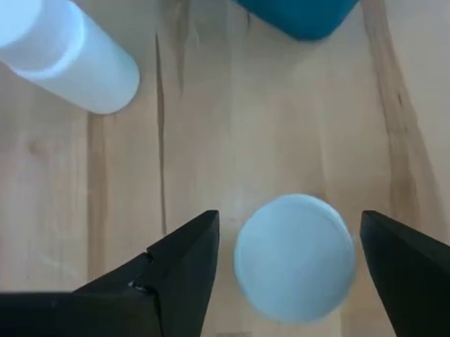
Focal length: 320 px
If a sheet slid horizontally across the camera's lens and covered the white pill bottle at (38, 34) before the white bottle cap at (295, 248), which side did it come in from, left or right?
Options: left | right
left
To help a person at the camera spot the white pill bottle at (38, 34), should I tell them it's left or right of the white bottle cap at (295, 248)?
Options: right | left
left
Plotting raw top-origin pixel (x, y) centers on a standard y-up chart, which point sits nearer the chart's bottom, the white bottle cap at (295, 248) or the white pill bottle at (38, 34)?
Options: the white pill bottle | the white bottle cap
the white pill bottle
